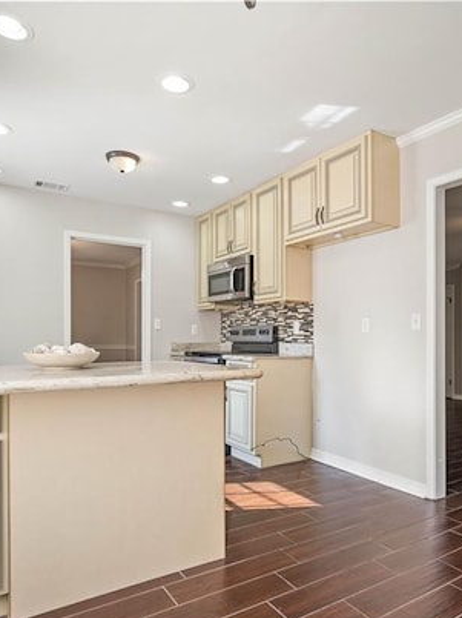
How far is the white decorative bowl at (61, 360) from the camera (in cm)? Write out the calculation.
Opposite edges: (26, 359), (98, 356)
Actual span ~ 30.3 cm
Apparent span = sqrt((98 - 26)**2 + (359 - 356)**2) = 72 px
Focal length ~ 450 px
Distance = focal length * actual span / apparent span = 450 * 30.3 / 72 = 189.4 cm
